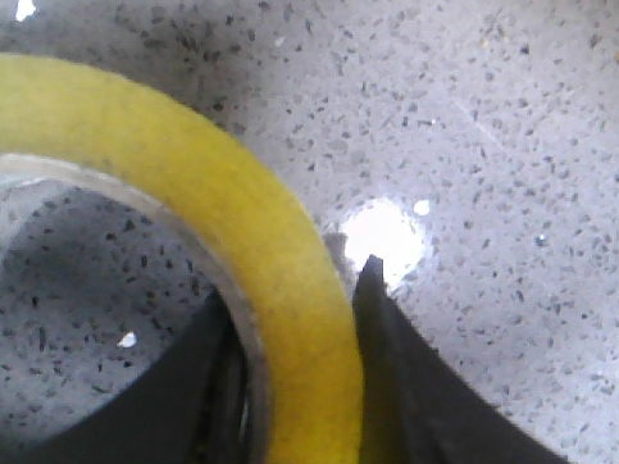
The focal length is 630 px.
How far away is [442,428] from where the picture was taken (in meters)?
0.07

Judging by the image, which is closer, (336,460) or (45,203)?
(336,460)

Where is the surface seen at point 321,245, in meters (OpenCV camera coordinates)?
(0.002, 0.002, 0.103)

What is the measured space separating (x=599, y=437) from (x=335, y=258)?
0.08 meters

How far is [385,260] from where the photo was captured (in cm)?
14.7

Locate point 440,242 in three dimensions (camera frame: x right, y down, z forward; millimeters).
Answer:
(31, 3, 148)

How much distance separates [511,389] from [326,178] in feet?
0.22

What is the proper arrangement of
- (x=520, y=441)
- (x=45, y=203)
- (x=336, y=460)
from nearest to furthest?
1. (x=520, y=441)
2. (x=336, y=460)
3. (x=45, y=203)

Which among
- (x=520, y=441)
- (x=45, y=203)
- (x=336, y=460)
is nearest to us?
(x=520, y=441)

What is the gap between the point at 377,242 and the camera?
0.481ft

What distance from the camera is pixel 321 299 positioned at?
10.1 cm

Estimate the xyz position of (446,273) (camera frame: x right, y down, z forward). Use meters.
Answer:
(0.032, 0.010, 0.148)

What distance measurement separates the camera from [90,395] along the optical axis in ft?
0.47

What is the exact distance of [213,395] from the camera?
0.279ft

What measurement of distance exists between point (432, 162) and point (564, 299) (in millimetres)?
45

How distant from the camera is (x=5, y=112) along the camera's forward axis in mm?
93

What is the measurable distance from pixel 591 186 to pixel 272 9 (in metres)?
0.09

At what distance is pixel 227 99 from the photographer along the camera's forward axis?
0.14 m

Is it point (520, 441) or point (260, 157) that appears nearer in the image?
point (520, 441)

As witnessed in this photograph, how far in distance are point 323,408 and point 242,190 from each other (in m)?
0.04

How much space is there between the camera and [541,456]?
0.07 metres

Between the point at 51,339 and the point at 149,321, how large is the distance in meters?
0.02

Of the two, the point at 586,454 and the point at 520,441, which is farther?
the point at 586,454
